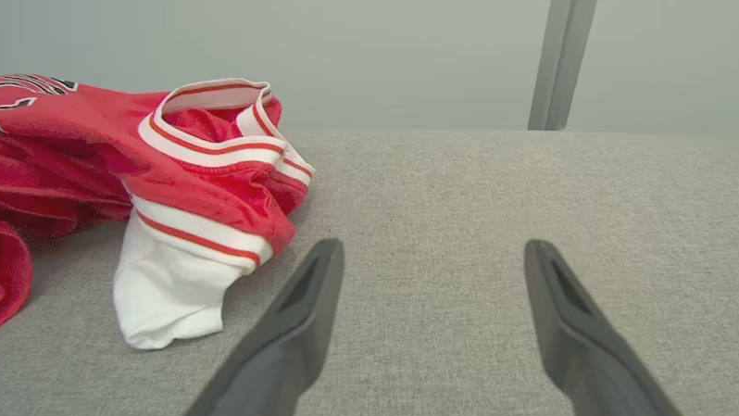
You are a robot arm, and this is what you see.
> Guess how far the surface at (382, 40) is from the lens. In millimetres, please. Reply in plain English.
The z-distance from the camera to the surface at (382, 40) is 666 millimetres.
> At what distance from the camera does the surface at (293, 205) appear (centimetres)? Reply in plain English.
The estimated depth of the surface at (293, 205) from the camera is 26.6 centimetres.
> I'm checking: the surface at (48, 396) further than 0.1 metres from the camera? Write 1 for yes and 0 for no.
1
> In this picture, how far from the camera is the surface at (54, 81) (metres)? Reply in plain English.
The surface at (54, 81) appears at a camera distance of 0.303 metres.
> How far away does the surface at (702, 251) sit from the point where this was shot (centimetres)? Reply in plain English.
The surface at (702, 251) is at a depth of 24.9 centimetres.
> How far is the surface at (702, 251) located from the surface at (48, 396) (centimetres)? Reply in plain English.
distance from the surface at (702, 251) to the surface at (48, 396) is roughly 34.0 centimetres
